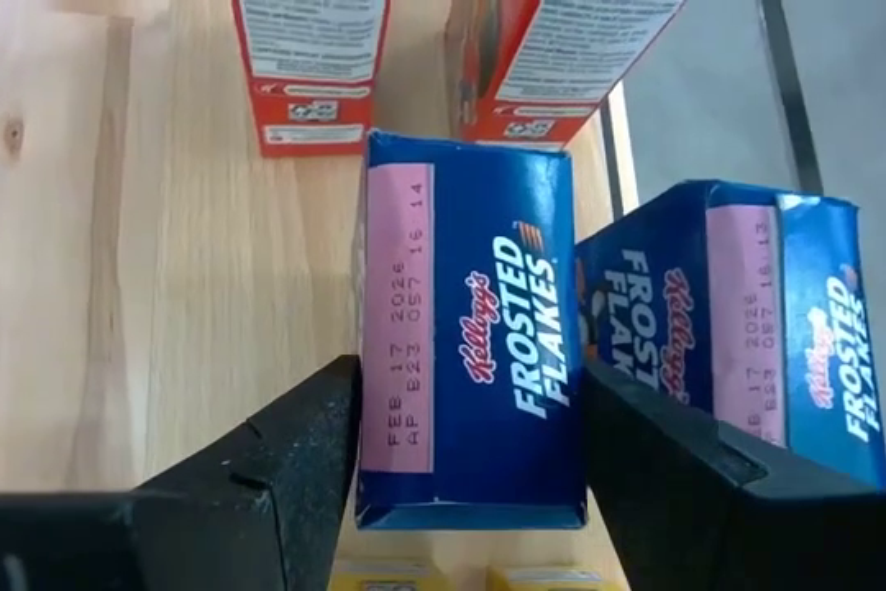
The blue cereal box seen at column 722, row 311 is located 51mm from the end effector's fingertips.
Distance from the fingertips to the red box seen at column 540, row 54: 99mm.
